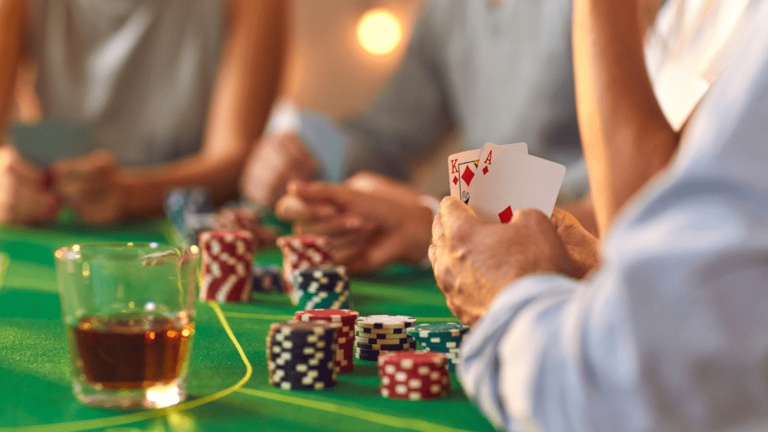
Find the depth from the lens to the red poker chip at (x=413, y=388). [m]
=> Depth: 0.589 m.
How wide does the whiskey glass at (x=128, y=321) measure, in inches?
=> Around 3.5 in across.
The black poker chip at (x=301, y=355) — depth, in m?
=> About 0.601 m.
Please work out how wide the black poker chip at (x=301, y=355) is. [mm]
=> I'd put it at 40 mm.
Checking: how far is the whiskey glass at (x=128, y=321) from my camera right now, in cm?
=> 57.2 cm or so.
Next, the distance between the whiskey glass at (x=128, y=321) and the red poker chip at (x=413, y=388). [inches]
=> The distance is about 6.3 in.
